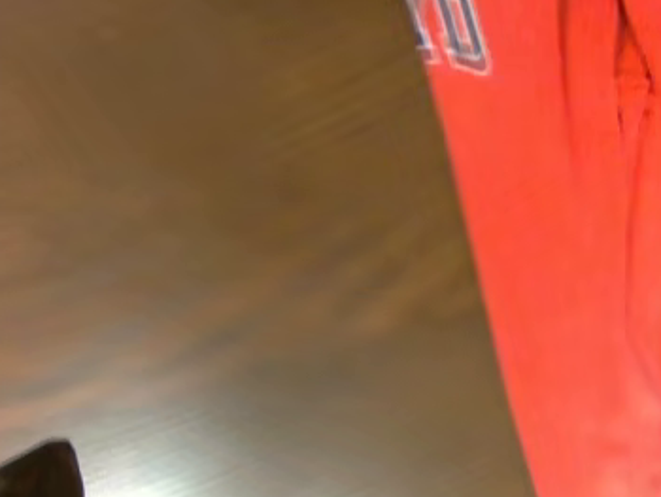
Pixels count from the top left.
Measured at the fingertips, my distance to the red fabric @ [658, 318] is 10.3 inches.
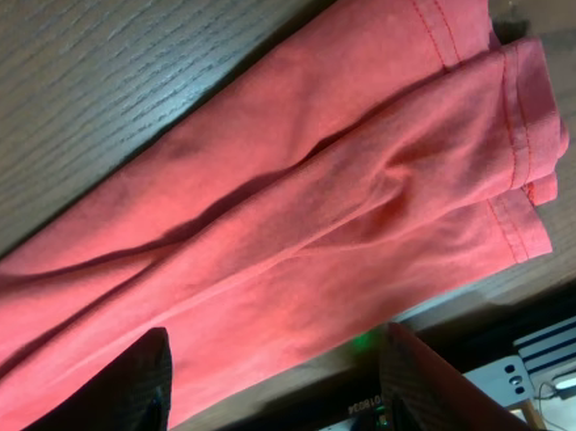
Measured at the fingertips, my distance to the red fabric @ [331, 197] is 4.1 inches.
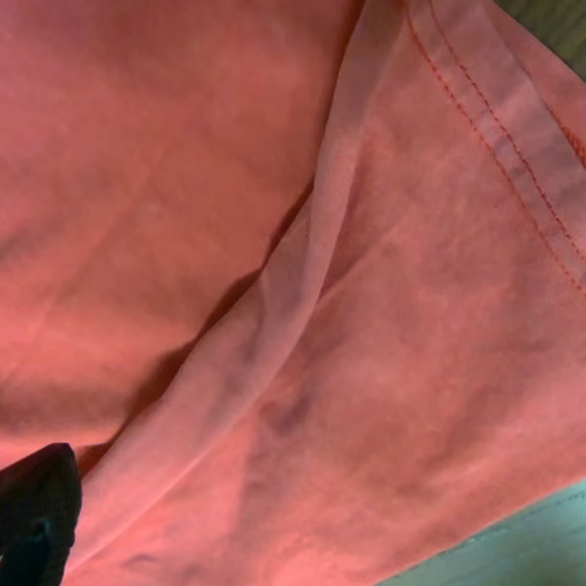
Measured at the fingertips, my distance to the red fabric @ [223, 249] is 4.1 inches.
